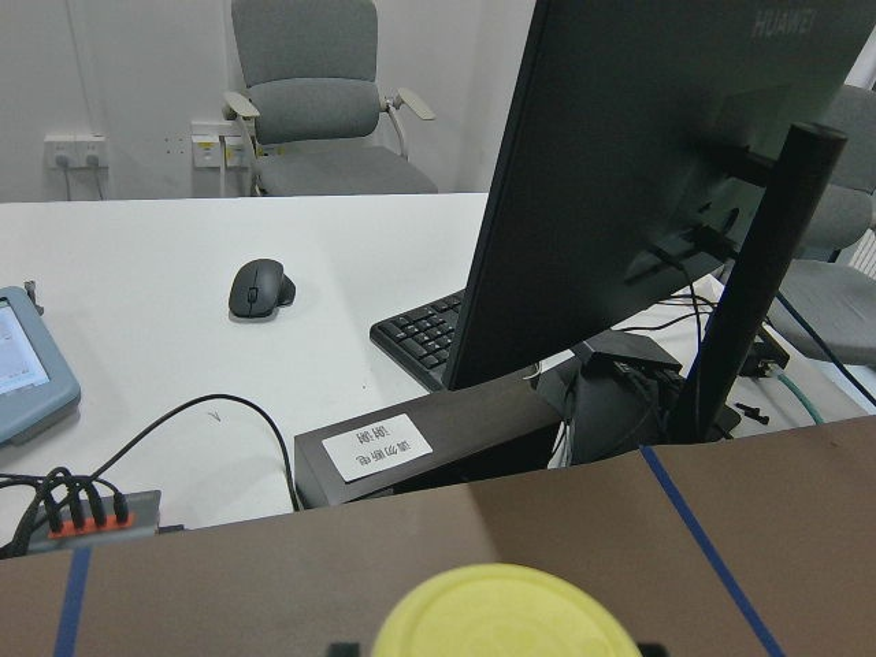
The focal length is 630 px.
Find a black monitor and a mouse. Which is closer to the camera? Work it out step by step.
Black monitor: at (646, 101), depth ≈ 41.3 cm
Mouse: at (263, 288), depth ≈ 76.1 cm
Depths: 41.3 < 76.1
Closer to the camera: black monitor
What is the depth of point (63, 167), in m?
2.012
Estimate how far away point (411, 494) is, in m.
0.446
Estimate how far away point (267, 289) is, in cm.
76.1
